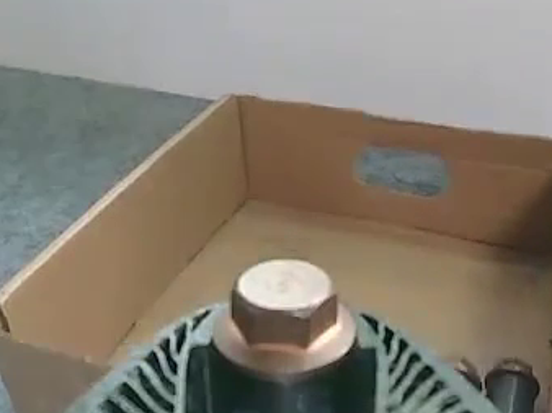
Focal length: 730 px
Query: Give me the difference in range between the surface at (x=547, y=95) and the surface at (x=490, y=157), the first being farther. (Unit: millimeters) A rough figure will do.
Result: Around 90 millimetres deeper.
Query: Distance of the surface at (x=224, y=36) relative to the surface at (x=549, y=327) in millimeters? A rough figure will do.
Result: Around 310 millimetres.
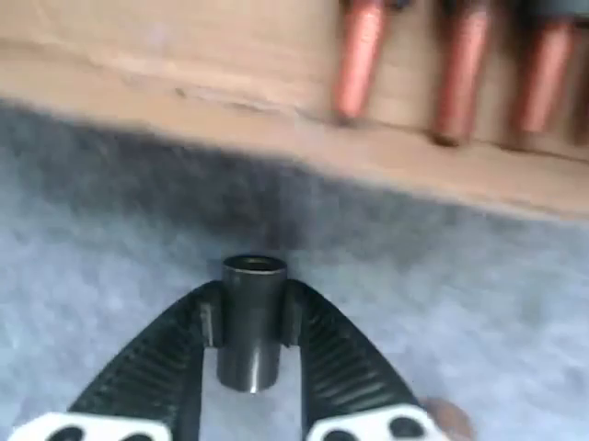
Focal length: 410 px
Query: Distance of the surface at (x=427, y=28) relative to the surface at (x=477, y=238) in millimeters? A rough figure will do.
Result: Around 59 millimetres.
